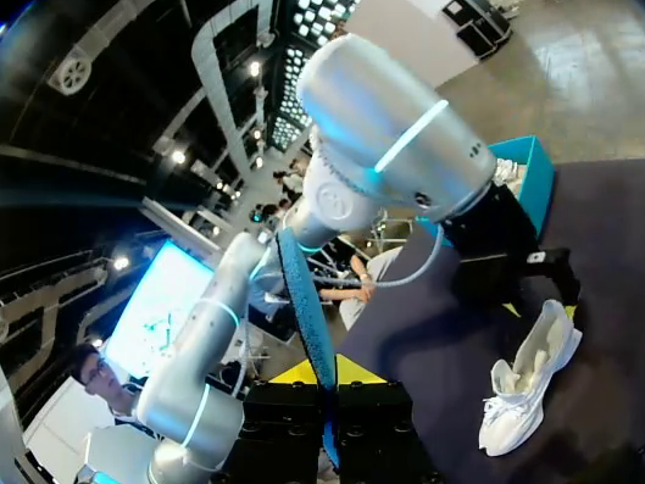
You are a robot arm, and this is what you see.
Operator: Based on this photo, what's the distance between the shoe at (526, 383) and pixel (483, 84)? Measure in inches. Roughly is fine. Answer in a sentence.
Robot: Measured in 3D, the distance from the shoe at (526, 383) to pixel (483, 84) is 173in.
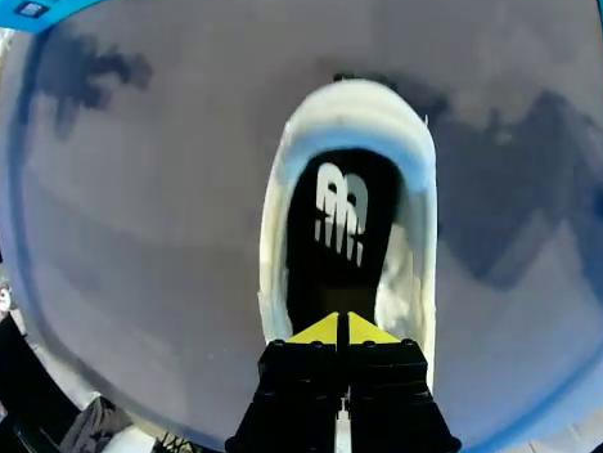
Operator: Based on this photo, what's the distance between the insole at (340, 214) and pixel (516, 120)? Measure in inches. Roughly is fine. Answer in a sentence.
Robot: Measured in 3D, the distance from the insole at (340, 214) to pixel (516, 120) is 6in.
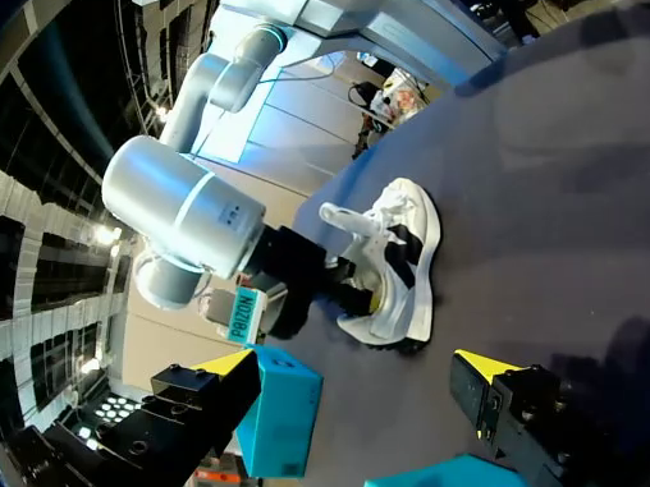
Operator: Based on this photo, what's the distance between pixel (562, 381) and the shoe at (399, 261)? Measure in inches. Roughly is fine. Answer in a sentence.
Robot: Measured in 3D, the distance from pixel (562, 381) to the shoe at (399, 261) is 10in.
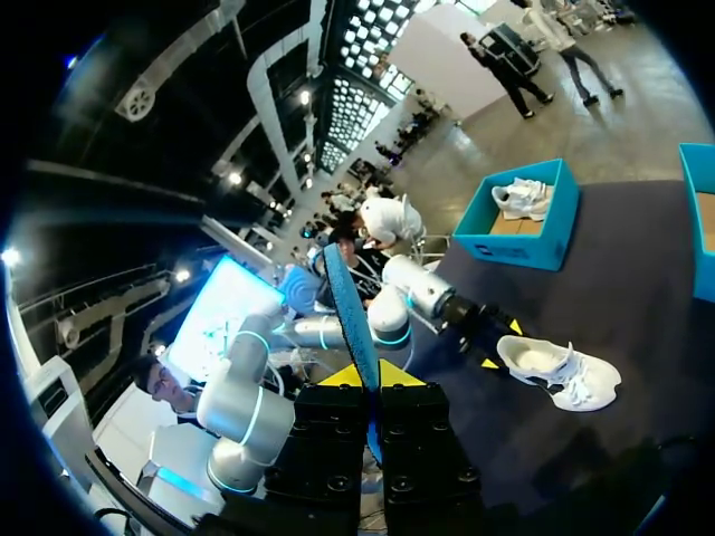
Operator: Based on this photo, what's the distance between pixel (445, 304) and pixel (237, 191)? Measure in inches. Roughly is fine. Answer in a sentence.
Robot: Measured in 3D, the distance from pixel (445, 304) to pixel (237, 191) is 288in.
